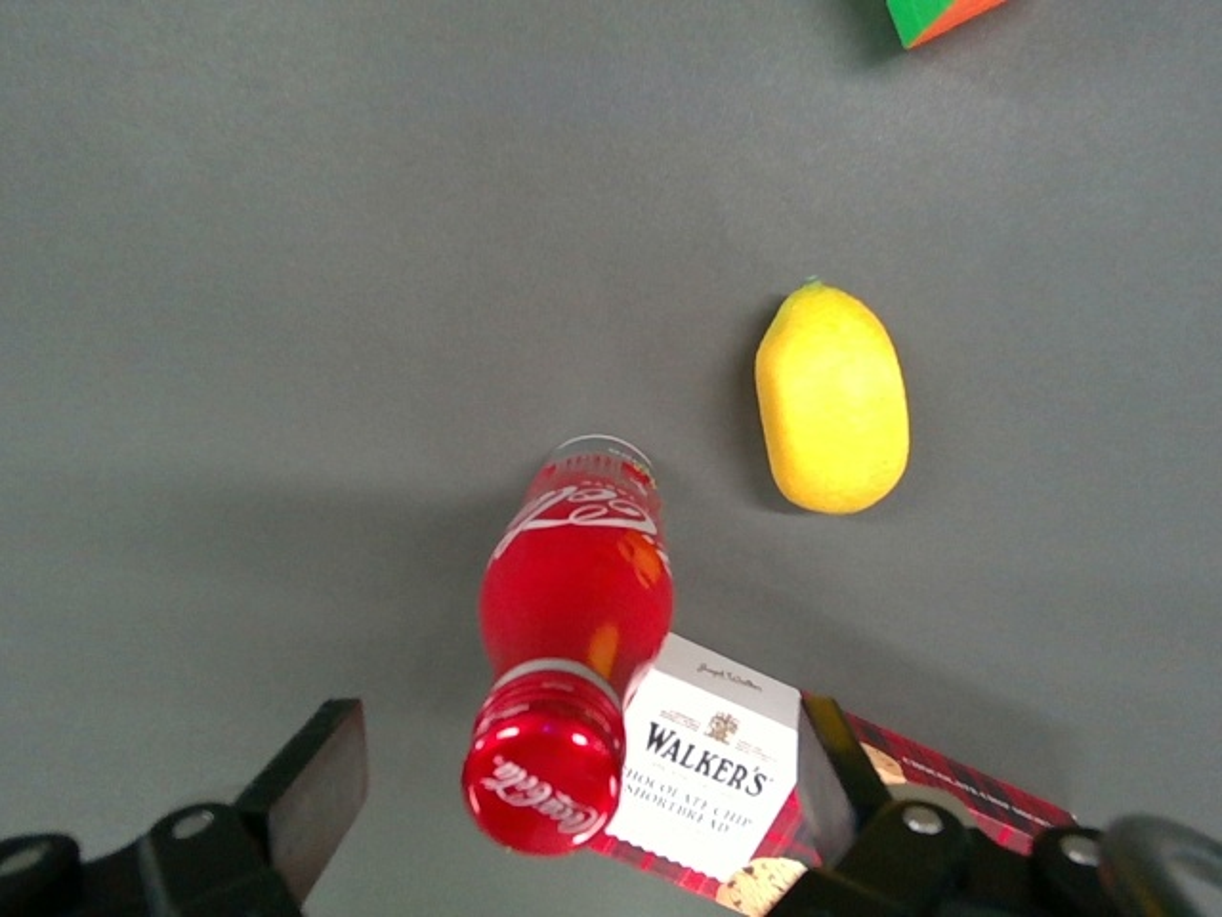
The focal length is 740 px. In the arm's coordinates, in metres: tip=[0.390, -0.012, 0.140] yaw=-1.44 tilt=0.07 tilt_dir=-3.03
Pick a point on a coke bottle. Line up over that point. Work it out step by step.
Coke bottle: pixel (566, 640)
Going straight down, the gripper lands at: (573, 712)
Error right in the image ≈ -0.001 m
Error up in the image ≈ 0.015 m
Image right, in the arm's axes = (cos(yaw), sin(yaw)) = (cos(-1.44), sin(-1.44)) = (0.130, -0.991)
Image up, in the arm's axes = (-sin(yaw), cos(yaw)) = (0.991, 0.130)
Move = error right × image right + error up × image up = -0.001 × (0.130, -0.991) + 0.015 × (0.991, 0.130) = (0.015, 0.003) m
New position = tip + move = (0.390, -0.012) + (0.015, 0.003) = (0.405, -0.009) m
Length of the move = √(0.015² + 0.003²) = 0.015 m
Already lined up (within 0.02 m)? 0.015 < 0.02, so yes
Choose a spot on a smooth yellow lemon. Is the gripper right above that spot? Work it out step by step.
Smooth yellow lemon: pixel (833, 400)
Going straight down, the gripper lands at: (573, 712)
Error right in the image ≈ 0.081 m
Error up in the image ≈ 0.052 m
Image right, in the arm's axes = (cos(yaw), sin(yaw)) = (cos(-1.44), sin(-1.44)) = (0.130, -0.991)
Image up, in the arm's axes = (-sin(yaw), cos(yaw)) = (0.991, 0.130)
Move = error right × image right + error up × image up = 0.081 × (0.130, -0.991) + 0.052 × (0.991, 0.130) = (0.062, -0.074) m
New position = tip + move = (0.390, -0.012) + (0.062, -0.074) = (0.452, -0.086) m
Length of the move = √(0.062² + (-0.074)²) = 0.097 m
Lined up (within 0.02 m)? 0.097 ≥ 0.02, so no
